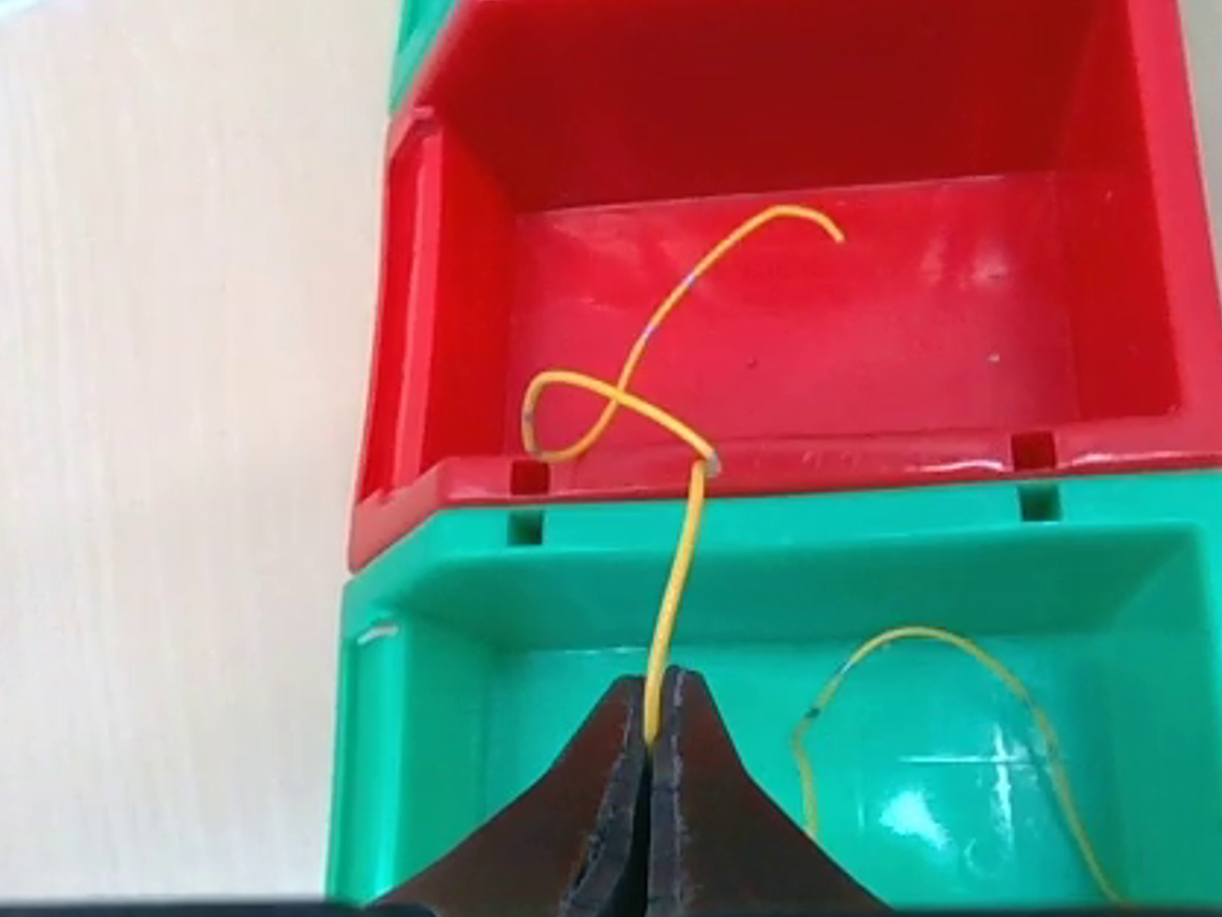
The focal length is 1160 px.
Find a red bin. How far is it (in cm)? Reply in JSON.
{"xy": [965, 83], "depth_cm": 26.3}
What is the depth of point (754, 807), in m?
0.099
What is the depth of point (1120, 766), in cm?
24.5
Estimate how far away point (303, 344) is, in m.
0.314
